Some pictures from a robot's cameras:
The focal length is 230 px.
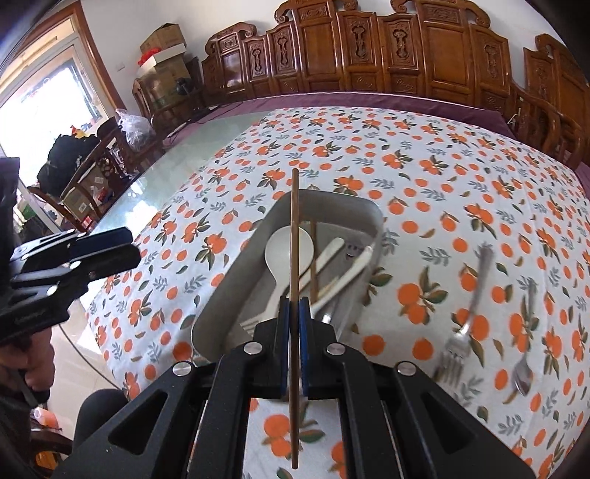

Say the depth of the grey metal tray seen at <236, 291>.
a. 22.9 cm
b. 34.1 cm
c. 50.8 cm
a
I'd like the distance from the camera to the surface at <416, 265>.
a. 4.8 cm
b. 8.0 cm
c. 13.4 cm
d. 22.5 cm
d
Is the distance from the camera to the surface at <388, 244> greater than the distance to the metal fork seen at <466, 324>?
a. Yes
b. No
a
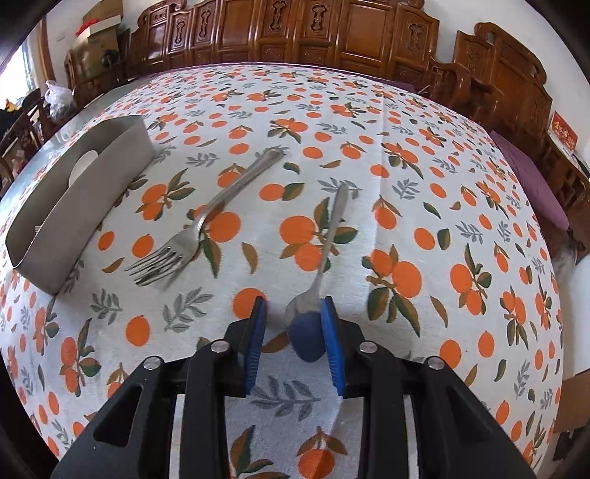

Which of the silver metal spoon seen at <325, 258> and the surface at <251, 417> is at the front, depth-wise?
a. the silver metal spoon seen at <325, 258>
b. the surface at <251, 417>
b
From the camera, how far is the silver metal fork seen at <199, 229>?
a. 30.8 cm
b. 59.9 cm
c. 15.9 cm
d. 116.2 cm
c
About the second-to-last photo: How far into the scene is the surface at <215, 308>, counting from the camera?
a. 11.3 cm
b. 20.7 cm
b
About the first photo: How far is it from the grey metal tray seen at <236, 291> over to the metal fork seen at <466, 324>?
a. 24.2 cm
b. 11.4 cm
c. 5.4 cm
a
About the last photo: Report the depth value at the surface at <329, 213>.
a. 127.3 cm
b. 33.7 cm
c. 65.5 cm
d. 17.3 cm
d
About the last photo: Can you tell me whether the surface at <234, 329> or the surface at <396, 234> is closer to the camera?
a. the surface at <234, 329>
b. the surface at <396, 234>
a
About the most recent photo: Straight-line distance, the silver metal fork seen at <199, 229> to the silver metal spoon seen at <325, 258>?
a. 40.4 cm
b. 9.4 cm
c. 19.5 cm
b
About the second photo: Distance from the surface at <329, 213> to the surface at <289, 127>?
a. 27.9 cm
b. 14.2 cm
b
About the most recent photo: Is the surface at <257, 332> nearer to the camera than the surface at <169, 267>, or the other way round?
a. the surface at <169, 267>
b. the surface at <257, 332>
b
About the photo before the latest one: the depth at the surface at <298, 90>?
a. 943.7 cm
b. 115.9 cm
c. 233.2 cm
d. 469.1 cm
b
